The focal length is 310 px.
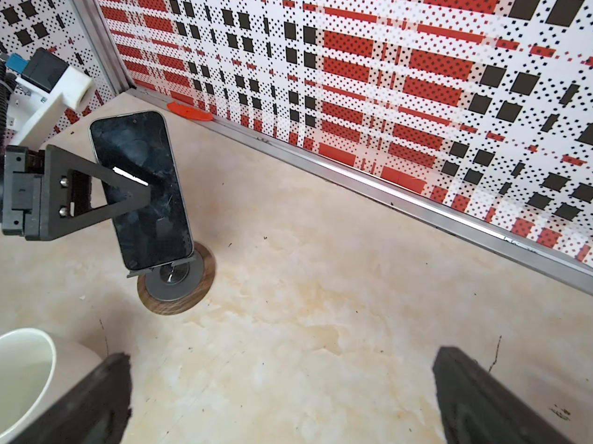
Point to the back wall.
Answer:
[363,45]

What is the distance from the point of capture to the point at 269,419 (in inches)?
12.14

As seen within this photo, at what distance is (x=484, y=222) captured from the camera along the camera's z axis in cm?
46.2

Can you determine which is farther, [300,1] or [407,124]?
[407,124]

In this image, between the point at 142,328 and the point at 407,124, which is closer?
the point at 142,328

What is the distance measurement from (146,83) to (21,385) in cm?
59.0

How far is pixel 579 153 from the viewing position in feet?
1.161

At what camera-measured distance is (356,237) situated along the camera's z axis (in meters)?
0.427

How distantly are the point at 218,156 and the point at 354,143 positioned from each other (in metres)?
0.228

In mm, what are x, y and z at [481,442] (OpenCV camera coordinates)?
(46, 52, 86)

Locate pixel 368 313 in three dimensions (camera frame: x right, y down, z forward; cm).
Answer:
(8.0, 9.5, 36.8)

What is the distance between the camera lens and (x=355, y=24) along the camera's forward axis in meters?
0.374

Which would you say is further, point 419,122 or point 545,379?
point 419,122

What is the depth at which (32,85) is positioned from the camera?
250mm

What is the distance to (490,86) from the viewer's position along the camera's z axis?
351 millimetres

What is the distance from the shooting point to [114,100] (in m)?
0.624

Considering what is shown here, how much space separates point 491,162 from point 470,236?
9.5 cm

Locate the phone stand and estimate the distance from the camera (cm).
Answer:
(175, 285), 37.5 cm

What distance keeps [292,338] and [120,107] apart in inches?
21.81
